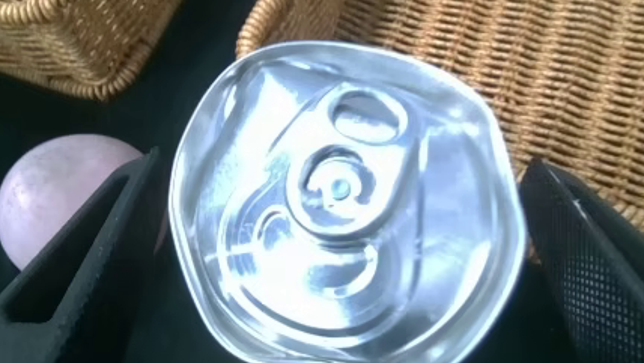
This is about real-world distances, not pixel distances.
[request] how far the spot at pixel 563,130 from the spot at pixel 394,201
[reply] 17.0 centimetres
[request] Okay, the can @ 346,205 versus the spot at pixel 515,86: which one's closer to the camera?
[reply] The can @ 346,205
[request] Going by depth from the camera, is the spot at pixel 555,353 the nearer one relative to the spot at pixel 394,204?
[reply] No
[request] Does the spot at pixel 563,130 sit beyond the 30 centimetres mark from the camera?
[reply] No
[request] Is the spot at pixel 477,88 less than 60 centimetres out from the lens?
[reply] Yes
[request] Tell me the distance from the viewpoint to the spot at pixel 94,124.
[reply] 25.1 centimetres
